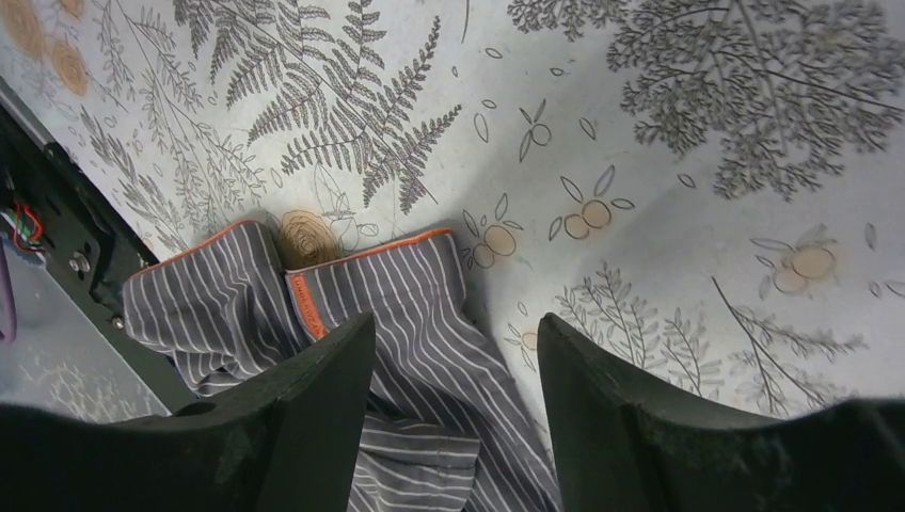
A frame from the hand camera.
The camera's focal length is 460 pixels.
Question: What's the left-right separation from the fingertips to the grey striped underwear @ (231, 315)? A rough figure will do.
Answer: Maybe 10 cm to the left.

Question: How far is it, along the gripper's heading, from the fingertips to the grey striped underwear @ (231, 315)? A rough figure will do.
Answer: Approx. 3 cm.

